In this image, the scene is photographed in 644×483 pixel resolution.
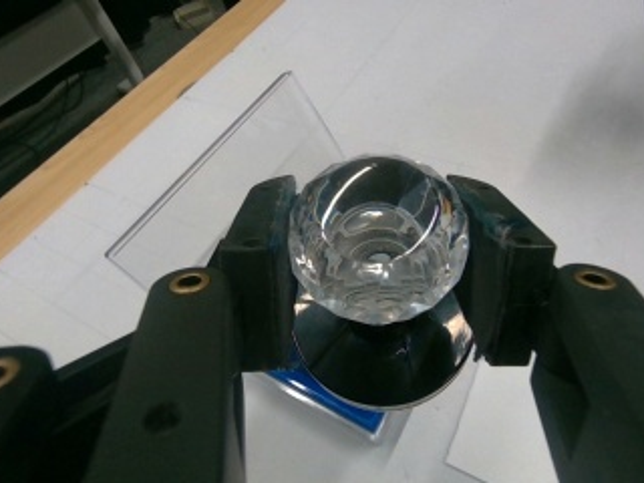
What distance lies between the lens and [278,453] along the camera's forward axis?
21.3cm

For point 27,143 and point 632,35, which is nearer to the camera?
point 632,35

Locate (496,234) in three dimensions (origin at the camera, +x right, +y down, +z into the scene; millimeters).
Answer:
(34, -1, 83)

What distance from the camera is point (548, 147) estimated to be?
0.961ft

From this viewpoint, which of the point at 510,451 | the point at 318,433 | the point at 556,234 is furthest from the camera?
the point at 556,234

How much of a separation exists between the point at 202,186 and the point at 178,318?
0.15 meters

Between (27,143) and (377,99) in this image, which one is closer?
(377,99)

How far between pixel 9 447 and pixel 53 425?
0.01 meters

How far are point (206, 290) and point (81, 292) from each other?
10.45 inches

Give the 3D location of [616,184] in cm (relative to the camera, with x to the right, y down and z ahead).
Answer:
(18.7, -3.6, 26.4)

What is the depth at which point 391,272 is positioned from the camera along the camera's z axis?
8.9cm

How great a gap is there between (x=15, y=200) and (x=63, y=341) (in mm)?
199

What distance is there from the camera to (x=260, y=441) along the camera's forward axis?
218 millimetres

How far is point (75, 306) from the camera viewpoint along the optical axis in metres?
0.30

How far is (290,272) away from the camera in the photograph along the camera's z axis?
9.5 cm

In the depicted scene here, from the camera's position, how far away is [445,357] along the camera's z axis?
10.3 centimetres

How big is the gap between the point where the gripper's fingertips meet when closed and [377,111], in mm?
268

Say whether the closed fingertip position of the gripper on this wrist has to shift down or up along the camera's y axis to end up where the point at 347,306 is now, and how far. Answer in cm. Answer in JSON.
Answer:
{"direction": "down", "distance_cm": 1.8}

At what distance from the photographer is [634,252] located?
235 millimetres

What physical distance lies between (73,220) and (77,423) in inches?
12.74

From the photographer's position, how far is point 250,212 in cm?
9.6

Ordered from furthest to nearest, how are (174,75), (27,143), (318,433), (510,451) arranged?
(27,143)
(174,75)
(318,433)
(510,451)

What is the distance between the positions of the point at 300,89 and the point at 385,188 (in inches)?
6.83

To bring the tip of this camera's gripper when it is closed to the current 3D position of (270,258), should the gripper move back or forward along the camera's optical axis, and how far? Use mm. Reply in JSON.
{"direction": "back", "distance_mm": 26}

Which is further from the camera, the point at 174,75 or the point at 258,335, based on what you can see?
the point at 174,75

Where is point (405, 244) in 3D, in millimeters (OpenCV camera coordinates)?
(18, 1, 93)

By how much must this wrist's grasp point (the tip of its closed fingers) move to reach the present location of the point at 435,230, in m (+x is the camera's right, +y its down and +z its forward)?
(0.013, 0.002, -0.016)
